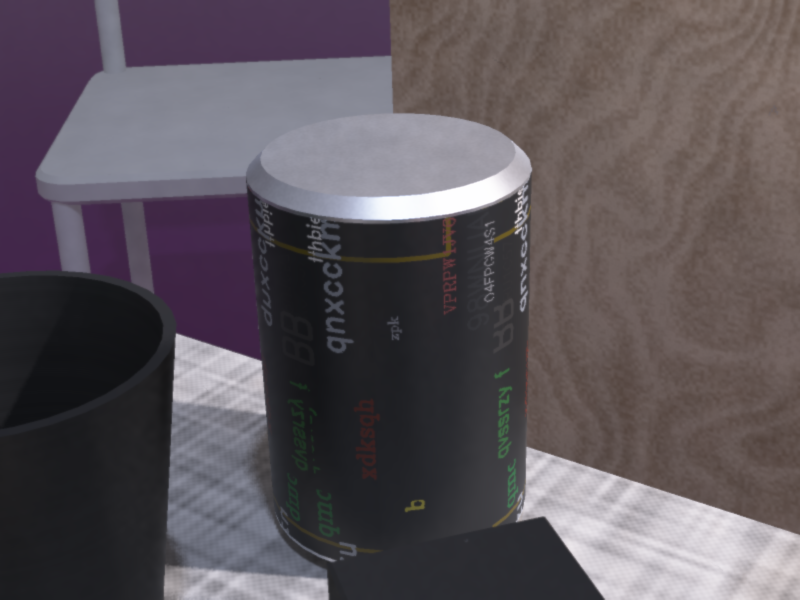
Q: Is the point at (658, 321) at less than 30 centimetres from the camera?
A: No.
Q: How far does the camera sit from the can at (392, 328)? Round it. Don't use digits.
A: Thirty-one centimetres.
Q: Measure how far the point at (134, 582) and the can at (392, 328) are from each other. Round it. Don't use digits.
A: Nine centimetres.
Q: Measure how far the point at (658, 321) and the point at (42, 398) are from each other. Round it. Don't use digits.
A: Thirty centimetres.
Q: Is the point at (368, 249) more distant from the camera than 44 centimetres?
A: No.
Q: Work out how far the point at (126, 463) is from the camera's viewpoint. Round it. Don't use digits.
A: Twenty-seven centimetres.
